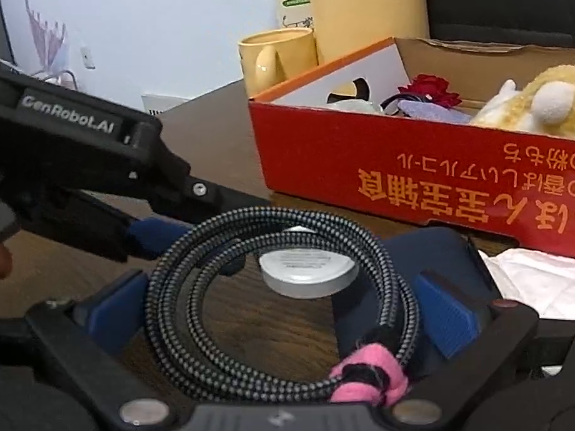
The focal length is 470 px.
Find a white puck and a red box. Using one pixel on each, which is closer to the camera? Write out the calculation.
White puck: pixel (306, 268), depth: about 15.1 cm
Red box: pixel (468, 177), depth: about 23.7 cm
Comparison: 15.1 < 23.7
Answer: white puck
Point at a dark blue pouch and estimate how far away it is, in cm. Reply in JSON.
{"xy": [432, 252], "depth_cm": 20.4}
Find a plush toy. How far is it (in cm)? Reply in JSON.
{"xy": [549, 103], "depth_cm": 20.0}
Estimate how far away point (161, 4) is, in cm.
117.6
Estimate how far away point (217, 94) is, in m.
0.652
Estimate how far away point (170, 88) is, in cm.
130.7
